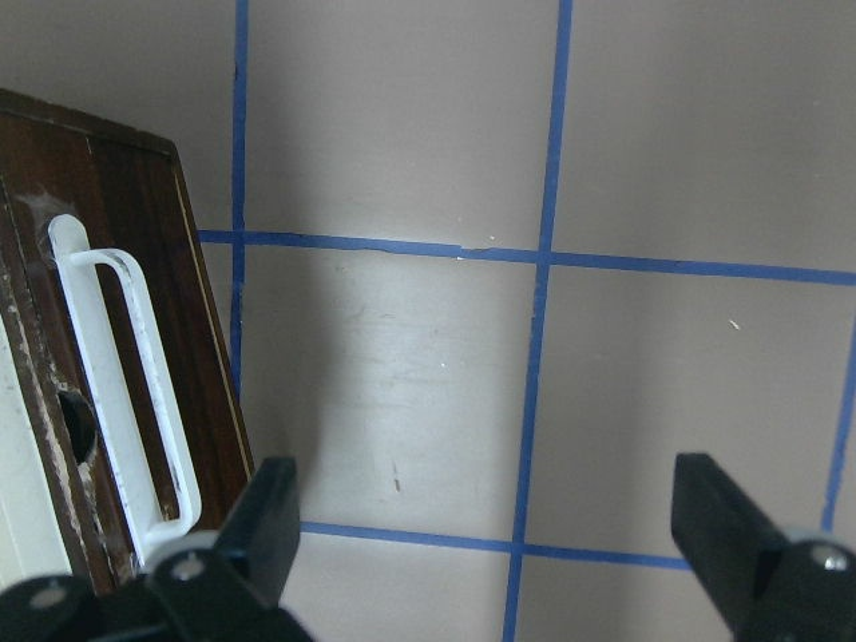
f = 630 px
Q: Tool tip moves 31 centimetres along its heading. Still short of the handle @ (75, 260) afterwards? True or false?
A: False
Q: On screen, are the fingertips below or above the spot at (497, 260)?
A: In the frame, the fingertips are below the spot at (497, 260).
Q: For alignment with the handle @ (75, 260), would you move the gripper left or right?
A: The handle @ (75, 260)? left.
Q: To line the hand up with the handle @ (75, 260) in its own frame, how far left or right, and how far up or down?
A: Move 20.7 centimetres left and 3.3 centimetres up.
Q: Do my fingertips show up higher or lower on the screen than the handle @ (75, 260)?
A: The fingertips are lower in the picture.
